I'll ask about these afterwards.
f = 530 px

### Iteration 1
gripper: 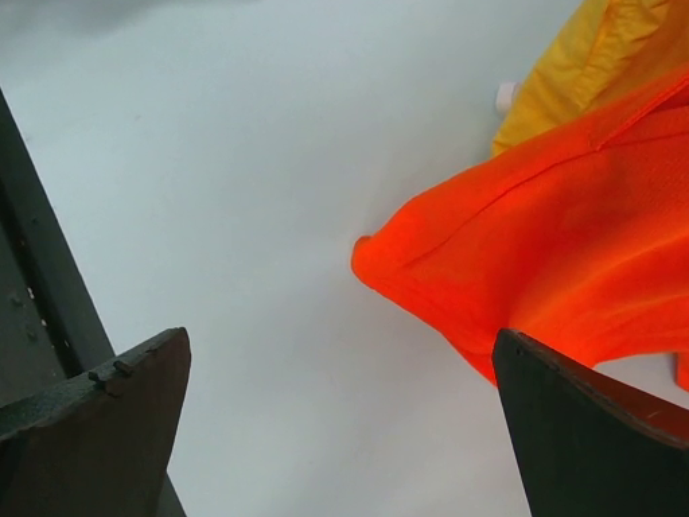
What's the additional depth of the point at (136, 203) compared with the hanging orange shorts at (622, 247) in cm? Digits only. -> 22.6

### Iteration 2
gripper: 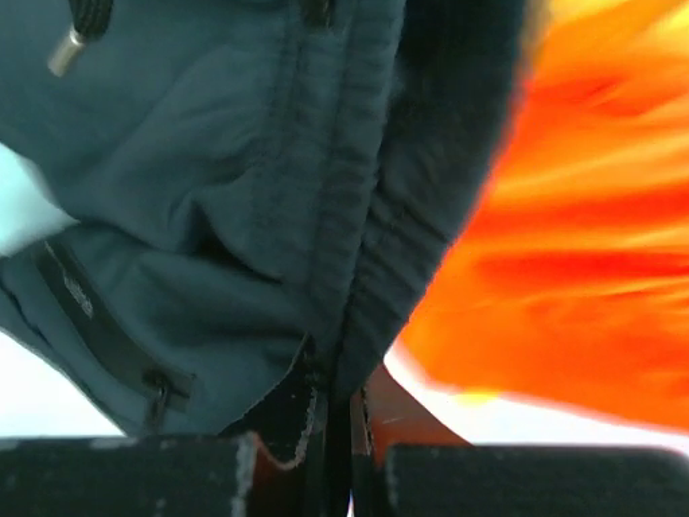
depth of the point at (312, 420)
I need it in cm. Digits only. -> 8.3
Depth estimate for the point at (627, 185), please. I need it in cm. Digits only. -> 28.4
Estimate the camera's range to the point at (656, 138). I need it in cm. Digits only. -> 25.6
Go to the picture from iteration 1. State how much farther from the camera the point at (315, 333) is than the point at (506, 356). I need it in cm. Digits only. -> 33.3
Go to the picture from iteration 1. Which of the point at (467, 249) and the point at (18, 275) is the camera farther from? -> point at (18, 275)

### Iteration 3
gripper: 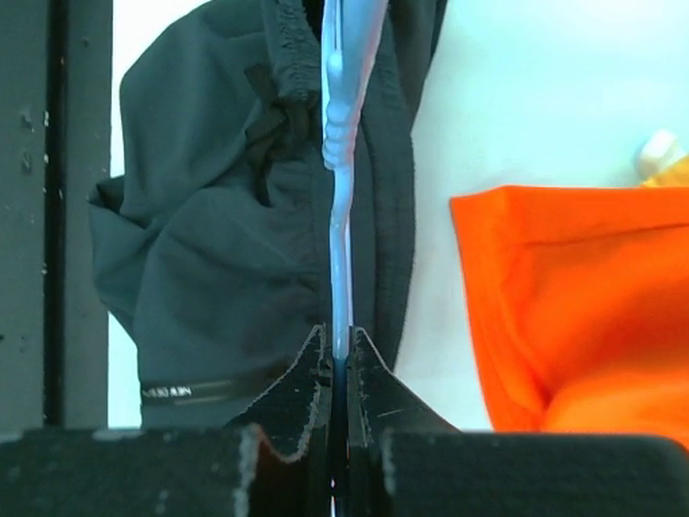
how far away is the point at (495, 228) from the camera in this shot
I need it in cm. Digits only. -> 39.4
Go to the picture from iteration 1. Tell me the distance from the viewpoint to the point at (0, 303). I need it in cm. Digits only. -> 43.8

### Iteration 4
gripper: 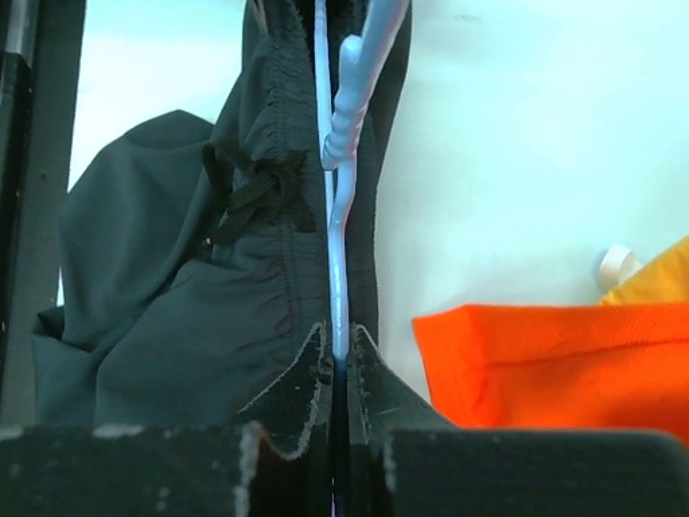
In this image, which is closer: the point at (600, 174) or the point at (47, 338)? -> point at (47, 338)
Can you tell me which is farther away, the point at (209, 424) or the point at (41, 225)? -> point at (41, 225)
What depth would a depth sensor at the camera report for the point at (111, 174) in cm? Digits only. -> 32.8
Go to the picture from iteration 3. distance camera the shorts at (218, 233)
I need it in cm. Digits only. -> 32.5

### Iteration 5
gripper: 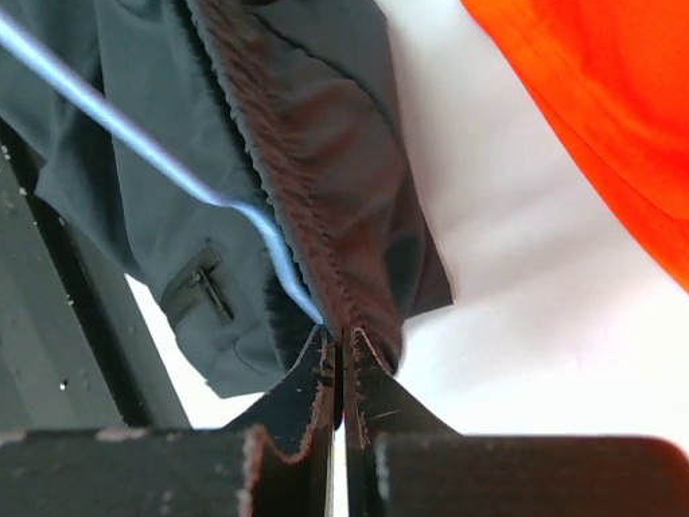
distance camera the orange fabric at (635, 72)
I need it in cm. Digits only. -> 23.3
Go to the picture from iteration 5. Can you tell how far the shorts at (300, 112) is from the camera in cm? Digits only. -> 23.6
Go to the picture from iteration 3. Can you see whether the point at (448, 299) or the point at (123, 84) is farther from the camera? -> point at (448, 299)
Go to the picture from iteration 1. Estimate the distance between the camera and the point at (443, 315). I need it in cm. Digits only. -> 48.1
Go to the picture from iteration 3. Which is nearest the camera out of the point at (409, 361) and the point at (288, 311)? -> point at (288, 311)
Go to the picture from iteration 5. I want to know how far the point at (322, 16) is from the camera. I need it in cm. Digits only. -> 27.0
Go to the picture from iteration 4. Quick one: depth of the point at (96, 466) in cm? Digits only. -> 3.3
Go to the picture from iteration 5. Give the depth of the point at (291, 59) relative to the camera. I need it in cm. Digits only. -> 25.5
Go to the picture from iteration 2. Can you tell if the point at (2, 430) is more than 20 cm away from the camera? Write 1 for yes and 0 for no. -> 1
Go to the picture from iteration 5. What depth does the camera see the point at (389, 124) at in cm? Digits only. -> 26.6
